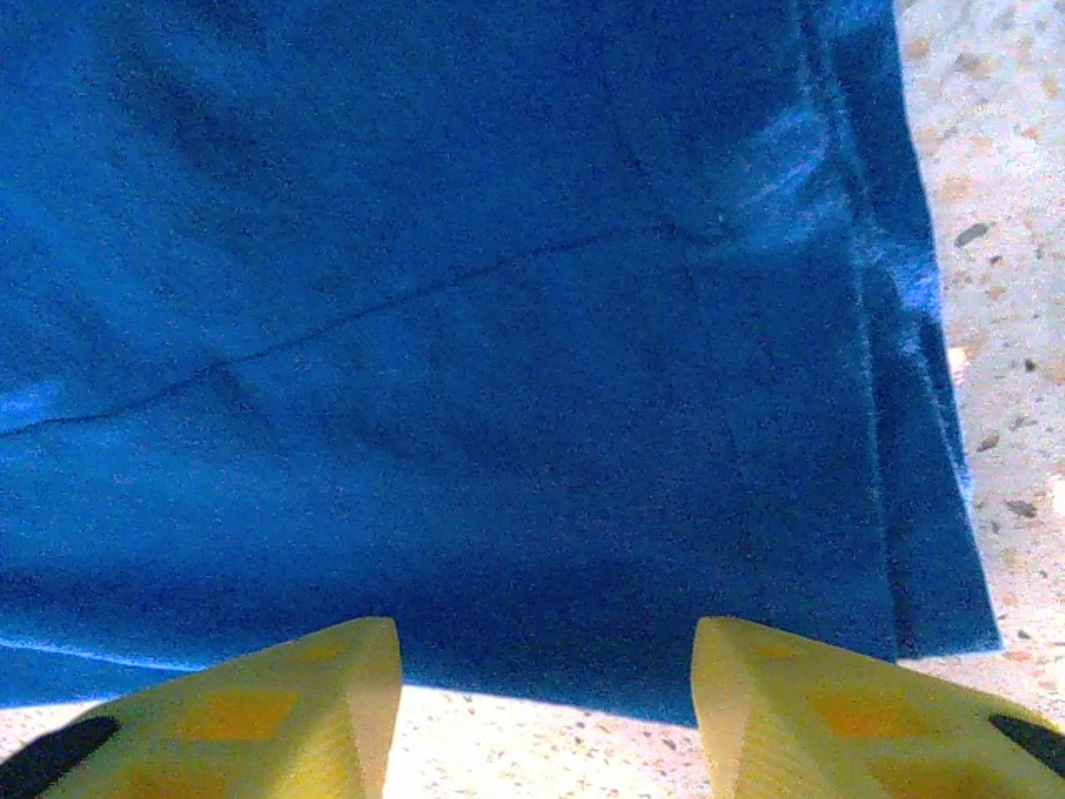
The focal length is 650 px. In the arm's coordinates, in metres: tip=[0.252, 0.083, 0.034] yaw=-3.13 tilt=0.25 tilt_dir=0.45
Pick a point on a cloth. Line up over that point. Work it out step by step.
Cloth: at (508, 328)
Going straight down, the gripper lands at: (574, 534)
Offset right in the picture ≈ -0.012 m
Offset up in the picture ≈ 0.037 m
Picture right, in the arm's axes = (cos(yaw), sin(yaw)) = (cos(-3.13), sin(-3.13)) = (-1.000, -0.012)
Picture up, in the arm's axes = (-sin(yaw), cos(yaw)) = (0.012, -1.000)
Move = offset right × picture right + offset up × picture up = -0.012 × (-1.000, -0.012) + 0.037 × (0.012, -1.000) = (0.012, -0.037) m
New position = tip + move = (0.252, 0.083) + (0.012, -0.037) = (0.264, 0.046) m
Length of the move = √(0.012² + (-0.037)²) = 0.039 m
Lined up before moving (within 0.02 m)? 0.039 ≥ 0.02, so no
